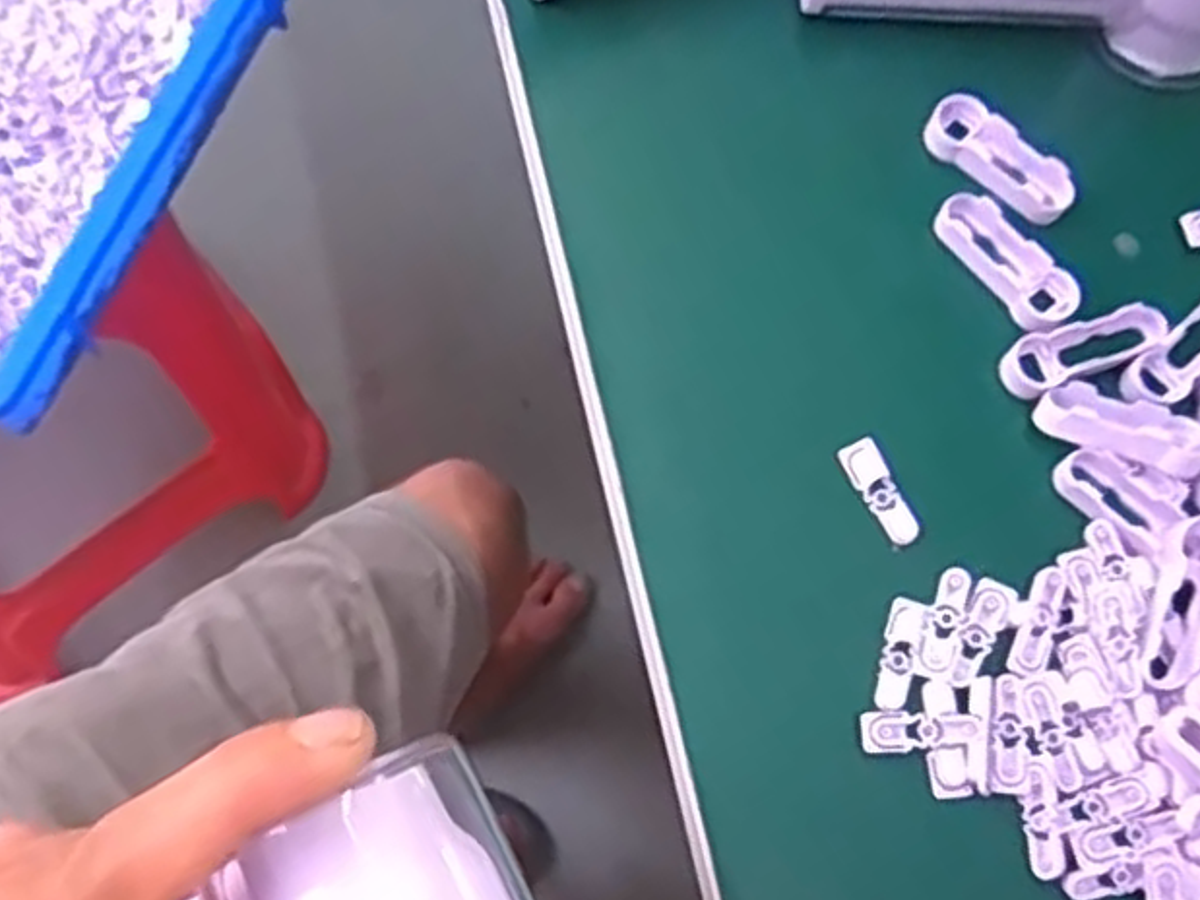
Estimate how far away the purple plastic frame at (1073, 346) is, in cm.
36.3
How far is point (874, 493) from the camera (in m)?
0.35
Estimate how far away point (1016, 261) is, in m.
0.37
